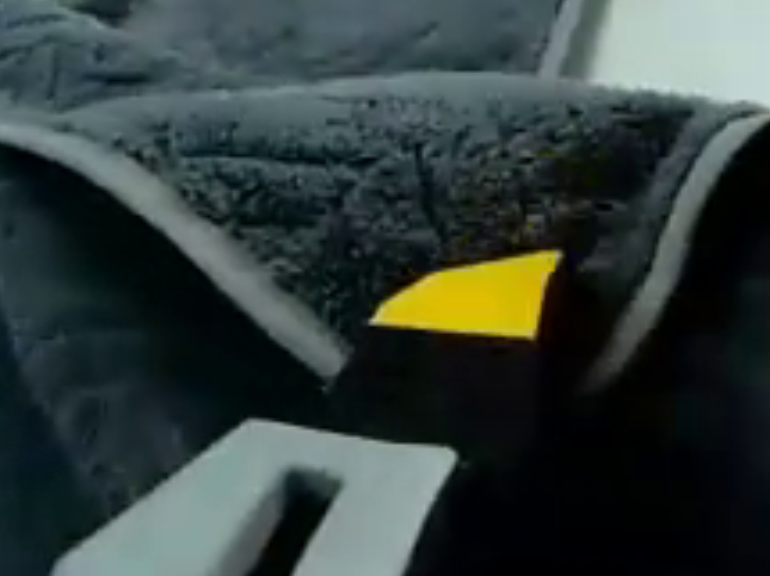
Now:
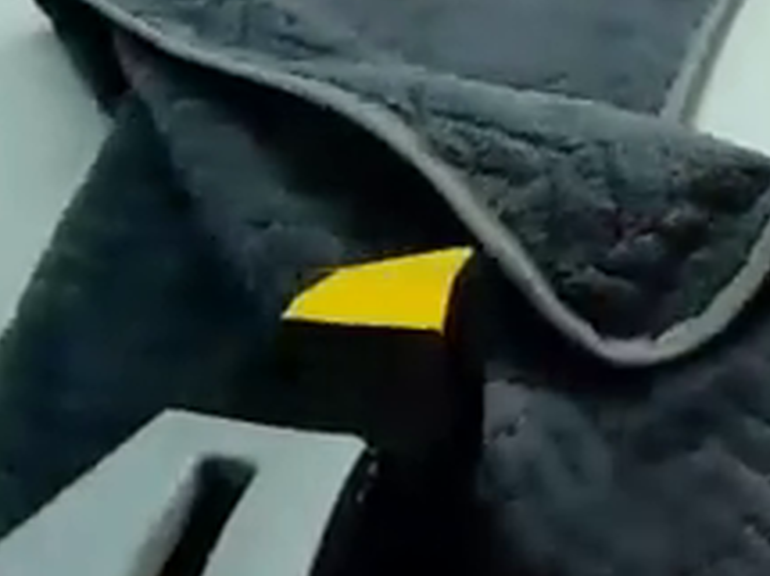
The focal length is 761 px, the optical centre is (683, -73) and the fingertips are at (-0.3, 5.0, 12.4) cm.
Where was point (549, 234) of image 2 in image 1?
[349, 291]
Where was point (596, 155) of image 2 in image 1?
[403, 164]
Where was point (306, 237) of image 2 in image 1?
[90, 340]
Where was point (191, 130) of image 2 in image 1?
out of view
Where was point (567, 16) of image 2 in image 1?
out of view
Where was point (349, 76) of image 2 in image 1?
[111, 119]
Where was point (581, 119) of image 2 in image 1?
[400, 109]
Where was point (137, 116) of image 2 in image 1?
out of view
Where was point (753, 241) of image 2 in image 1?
[660, 228]
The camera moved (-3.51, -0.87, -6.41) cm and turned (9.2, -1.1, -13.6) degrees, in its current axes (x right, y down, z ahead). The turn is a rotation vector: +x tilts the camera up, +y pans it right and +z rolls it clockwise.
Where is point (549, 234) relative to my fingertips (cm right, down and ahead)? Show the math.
In image 1: (349, 291)
Lens distortion: too large to triangulate
Depth by eye: about 15.8 cm
Right of the camera: about -3.0 cm
Down from the camera: about 6.8 cm
Offset = (right, down, depth) - fingertips = (-3.0, 6.8, 15.8) - (-0.3, 5.0, 12.4) = (-2.7, 1.8, 3.4) cm
Between the fingers? no
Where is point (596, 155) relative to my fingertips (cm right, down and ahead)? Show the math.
In image 1: (403, 164)
Lens distortion: significant, but it mostly cancels in the depth
Without the rotation = (403, 164) rotated by (-9.2, 1.1, 13.6) degrees = (339, 226)
Disparity in x = 339 - 596 = -257 px
Pixels from centre = 339 - 683 = -344 px
Depth = (focal length * move right - pixels from centre * move ahead) / disparity = (761 * (-3.51) - (-344) * (-6.41)) / (-257) = (-2671.11 - 2205.04) / (-257) = -4876.15 / (-257) = 19.0 cm
Right of the camera: about -2.2 cm
Down from the camera: about 5.9 cm
Offset = (right, down, depth) - fingertips = (-2.2, 5.9, 19.0) - (-0.3, 5.0, 12.4) = (-1.9, 0.9, 6.6) cm
Between the fingers? no
